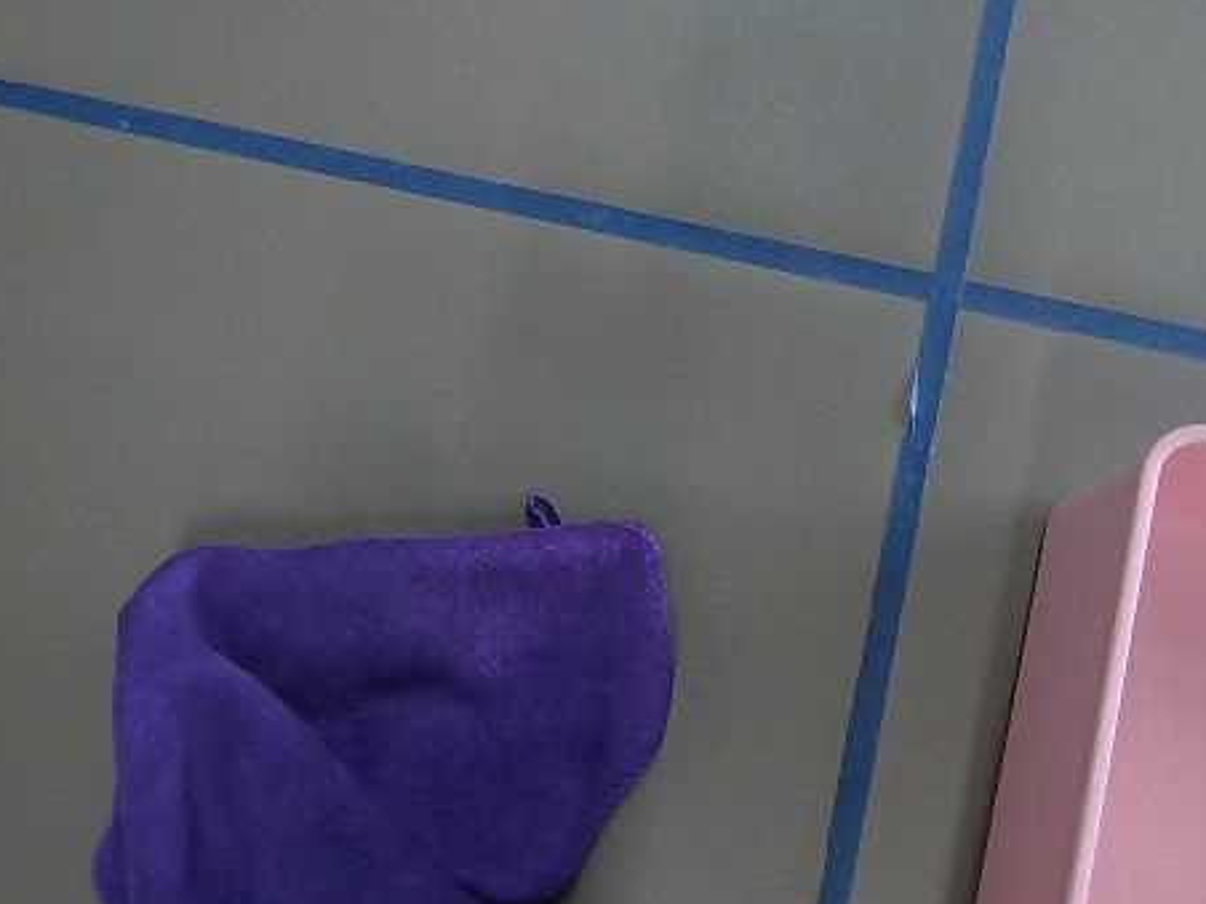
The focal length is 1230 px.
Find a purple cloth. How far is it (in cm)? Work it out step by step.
Location: (385, 742)
Edge pixels: (116, 749), (657, 749)
Size in pixels = 657 - 116 = 541 px
Actual size: about 15.9 cm
Depth = focal length * actual size / size in pixels = 1230 * 15.9 / 541 = 36.1 cm
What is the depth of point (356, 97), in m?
0.433
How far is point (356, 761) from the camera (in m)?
0.375
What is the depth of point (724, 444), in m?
0.407
